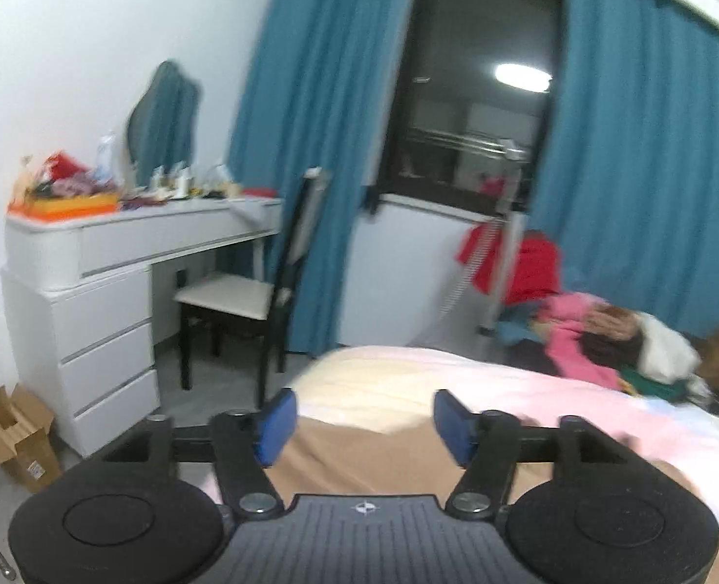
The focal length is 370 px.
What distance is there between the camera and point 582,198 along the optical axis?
4.388ft

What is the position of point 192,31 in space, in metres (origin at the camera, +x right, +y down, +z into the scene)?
(-0.687, -1.077, 1.099)

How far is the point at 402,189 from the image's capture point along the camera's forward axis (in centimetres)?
173.2

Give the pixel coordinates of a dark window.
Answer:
(470, 96)

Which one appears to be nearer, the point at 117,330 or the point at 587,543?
the point at 587,543

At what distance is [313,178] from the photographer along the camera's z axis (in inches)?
43.91

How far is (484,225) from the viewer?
4.200ft

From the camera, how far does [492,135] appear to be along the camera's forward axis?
158.8cm

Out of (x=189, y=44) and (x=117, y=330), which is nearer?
(x=117, y=330)

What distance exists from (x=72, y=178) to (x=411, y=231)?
138.6 cm

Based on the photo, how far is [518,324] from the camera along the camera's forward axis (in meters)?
1.369

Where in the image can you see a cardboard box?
(16,433)

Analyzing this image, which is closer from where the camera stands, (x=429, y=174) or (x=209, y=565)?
(x=209, y=565)

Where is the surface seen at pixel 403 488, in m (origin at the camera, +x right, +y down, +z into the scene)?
(0.042, 0.190, 0.317)

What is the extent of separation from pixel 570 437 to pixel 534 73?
1942 millimetres

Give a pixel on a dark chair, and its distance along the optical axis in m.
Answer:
(245,306), 1.288 m

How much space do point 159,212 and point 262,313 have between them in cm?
51.6

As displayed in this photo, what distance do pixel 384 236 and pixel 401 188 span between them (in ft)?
0.873

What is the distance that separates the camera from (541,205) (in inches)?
54.66

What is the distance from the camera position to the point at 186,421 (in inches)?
46.48

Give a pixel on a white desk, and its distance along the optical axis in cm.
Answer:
[118,257], 79.9 cm
